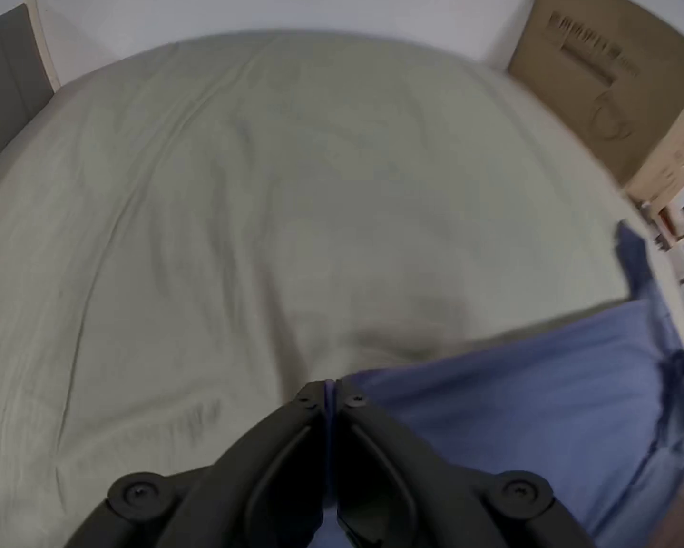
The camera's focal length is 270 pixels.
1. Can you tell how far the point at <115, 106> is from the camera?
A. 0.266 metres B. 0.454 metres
A.
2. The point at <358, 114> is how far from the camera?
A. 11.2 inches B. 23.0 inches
A.
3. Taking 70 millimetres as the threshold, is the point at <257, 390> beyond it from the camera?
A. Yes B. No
A.
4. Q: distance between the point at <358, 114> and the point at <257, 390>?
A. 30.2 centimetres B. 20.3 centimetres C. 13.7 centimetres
A.
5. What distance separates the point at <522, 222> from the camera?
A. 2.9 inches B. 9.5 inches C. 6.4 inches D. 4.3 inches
B.
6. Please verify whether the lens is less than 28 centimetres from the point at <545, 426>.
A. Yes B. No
A.
